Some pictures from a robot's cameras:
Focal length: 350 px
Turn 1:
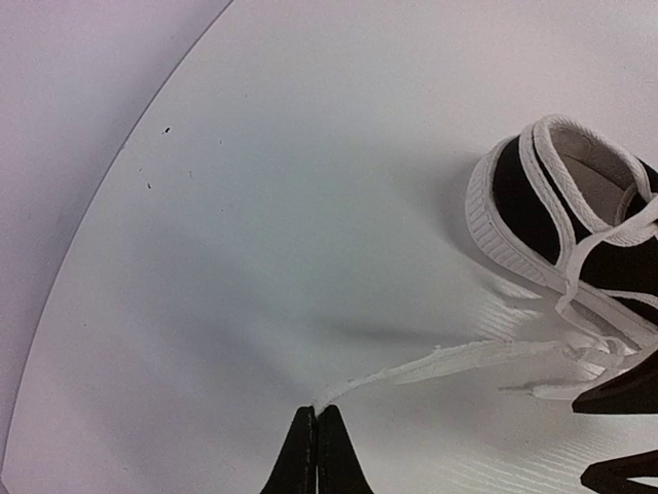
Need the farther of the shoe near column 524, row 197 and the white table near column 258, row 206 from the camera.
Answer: white table
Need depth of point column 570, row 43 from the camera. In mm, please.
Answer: 216
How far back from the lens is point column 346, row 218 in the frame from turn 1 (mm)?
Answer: 226
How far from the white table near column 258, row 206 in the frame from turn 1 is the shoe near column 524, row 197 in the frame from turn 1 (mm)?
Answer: 171
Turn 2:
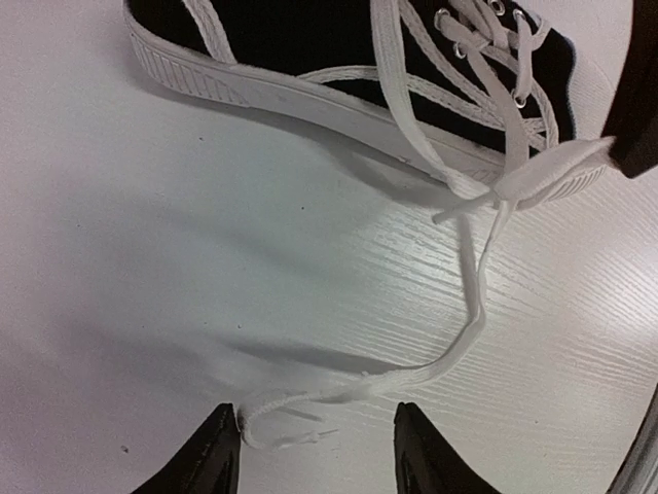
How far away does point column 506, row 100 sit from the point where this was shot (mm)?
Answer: 113
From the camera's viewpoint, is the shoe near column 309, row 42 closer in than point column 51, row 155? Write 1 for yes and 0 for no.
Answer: 1
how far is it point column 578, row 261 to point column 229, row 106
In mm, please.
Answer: 203
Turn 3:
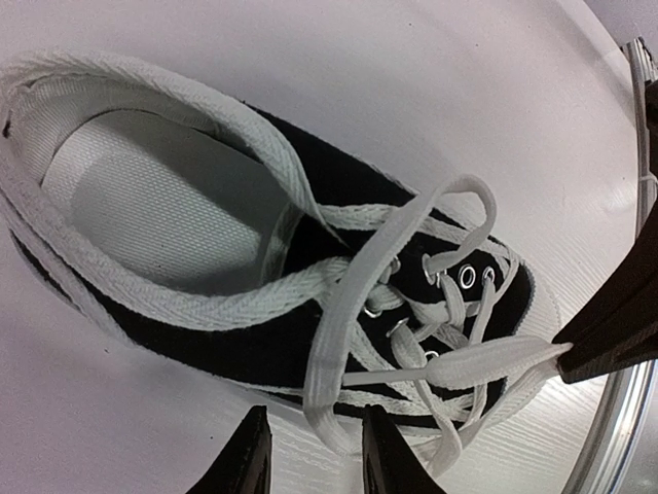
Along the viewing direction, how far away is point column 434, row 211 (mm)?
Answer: 106
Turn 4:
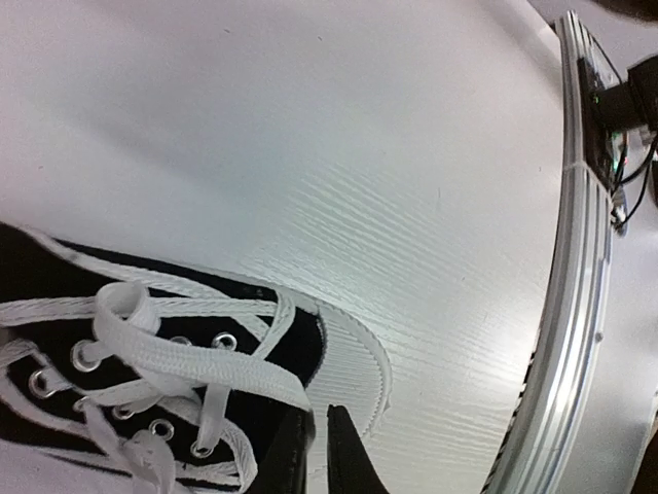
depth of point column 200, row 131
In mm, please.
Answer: 159
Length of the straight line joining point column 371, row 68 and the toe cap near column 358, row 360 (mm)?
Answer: 176
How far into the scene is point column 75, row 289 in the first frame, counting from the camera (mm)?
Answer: 271
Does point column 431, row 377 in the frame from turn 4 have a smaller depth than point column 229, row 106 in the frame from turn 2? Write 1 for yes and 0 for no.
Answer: 0
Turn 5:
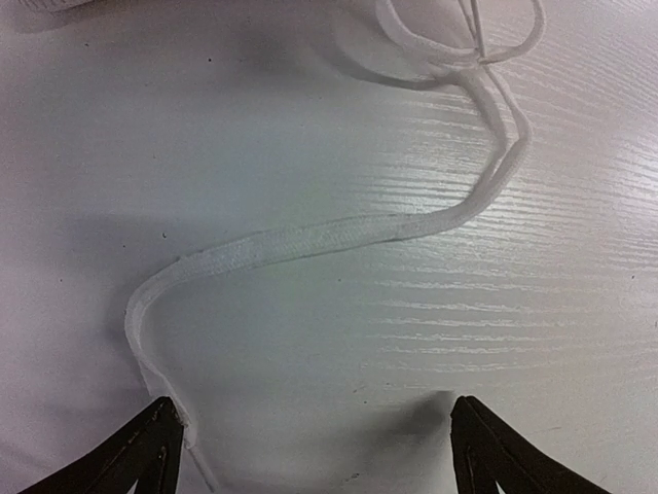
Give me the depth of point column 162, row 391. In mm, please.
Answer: 99
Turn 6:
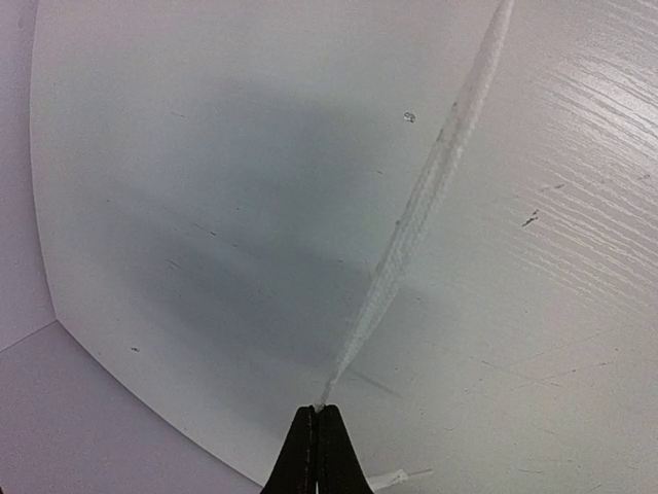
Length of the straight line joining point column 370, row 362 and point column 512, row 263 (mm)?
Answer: 88
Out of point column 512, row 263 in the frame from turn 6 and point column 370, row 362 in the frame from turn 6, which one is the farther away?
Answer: point column 370, row 362 in the frame from turn 6
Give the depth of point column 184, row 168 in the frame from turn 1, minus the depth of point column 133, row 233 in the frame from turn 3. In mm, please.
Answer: 171
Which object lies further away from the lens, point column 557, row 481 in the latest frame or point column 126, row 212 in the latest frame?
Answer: point column 126, row 212 in the latest frame
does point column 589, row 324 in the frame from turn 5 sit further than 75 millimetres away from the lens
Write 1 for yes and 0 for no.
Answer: 1
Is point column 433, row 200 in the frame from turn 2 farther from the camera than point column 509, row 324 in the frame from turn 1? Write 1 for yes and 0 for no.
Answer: 0
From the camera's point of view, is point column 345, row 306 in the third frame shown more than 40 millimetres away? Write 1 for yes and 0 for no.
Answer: 1
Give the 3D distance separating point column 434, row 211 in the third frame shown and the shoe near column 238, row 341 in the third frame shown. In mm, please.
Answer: 70
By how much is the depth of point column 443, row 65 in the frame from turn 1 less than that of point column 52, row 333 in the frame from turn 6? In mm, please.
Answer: 138
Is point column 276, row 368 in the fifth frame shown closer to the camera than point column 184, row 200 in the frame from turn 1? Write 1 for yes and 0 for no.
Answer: 1
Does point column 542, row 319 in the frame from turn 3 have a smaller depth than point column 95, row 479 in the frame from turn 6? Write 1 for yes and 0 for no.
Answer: 1
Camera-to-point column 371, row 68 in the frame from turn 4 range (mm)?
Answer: 206
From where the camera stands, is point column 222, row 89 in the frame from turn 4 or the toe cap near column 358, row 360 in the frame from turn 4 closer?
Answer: toe cap near column 358, row 360 in the frame from turn 4
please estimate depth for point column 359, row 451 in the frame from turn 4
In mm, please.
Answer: 69
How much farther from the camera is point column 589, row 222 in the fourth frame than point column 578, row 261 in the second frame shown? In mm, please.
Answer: 132
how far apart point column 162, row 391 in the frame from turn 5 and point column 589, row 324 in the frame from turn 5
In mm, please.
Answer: 150
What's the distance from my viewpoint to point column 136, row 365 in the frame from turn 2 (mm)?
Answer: 142
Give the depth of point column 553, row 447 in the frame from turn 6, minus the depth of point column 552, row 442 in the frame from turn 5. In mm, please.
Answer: 44
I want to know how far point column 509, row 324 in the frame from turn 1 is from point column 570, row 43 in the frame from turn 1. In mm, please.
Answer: 245
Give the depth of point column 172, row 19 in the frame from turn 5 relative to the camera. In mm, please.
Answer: 101
